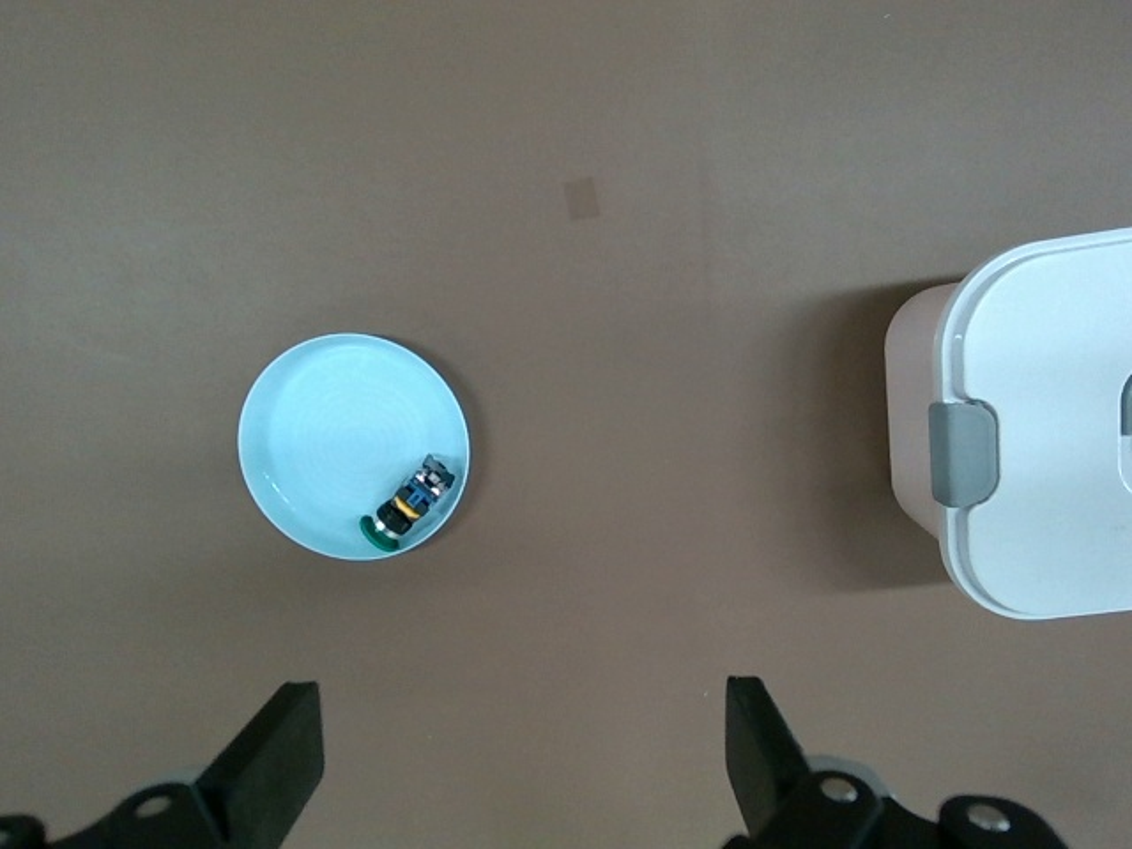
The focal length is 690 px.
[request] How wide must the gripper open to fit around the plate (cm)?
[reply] approximately 18.6 centimetres
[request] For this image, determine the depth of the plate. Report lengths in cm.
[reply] approximately 55.9 centimetres
